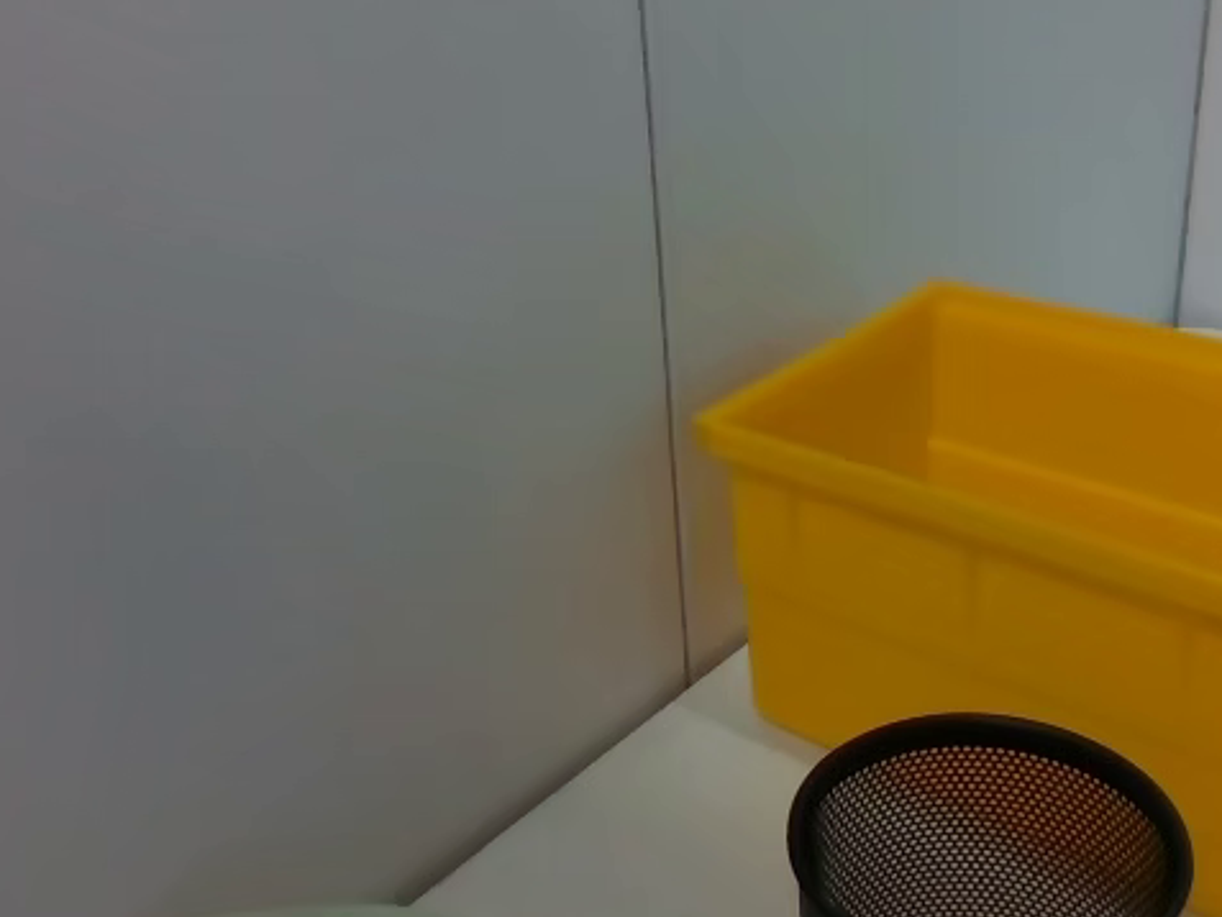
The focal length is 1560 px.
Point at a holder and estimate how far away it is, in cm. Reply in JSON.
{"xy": [990, 897], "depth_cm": 38.5}
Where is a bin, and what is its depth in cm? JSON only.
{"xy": [1092, 590], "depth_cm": 41.0}
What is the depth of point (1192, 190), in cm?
80.0
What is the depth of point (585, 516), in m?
0.493
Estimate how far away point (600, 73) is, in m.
0.447
